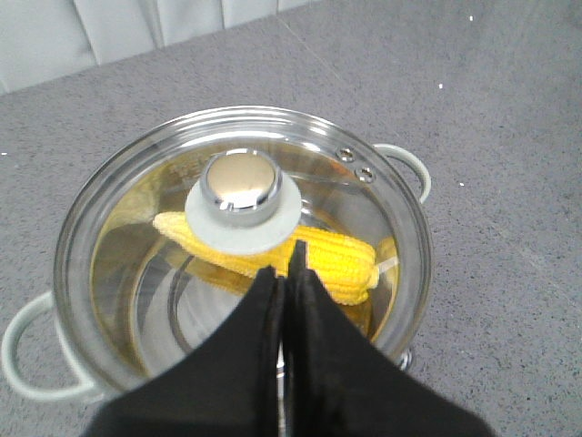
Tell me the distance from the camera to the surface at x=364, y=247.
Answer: 33.1 centimeters
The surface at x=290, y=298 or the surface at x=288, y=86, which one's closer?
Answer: the surface at x=290, y=298
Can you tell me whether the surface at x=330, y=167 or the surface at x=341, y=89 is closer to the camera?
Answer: the surface at x=330, y=167
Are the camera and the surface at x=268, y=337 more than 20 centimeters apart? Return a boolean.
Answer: false
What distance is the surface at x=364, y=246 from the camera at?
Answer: 33.2 centimeters
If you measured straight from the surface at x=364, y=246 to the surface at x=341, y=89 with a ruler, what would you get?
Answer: 32.6 centimeters
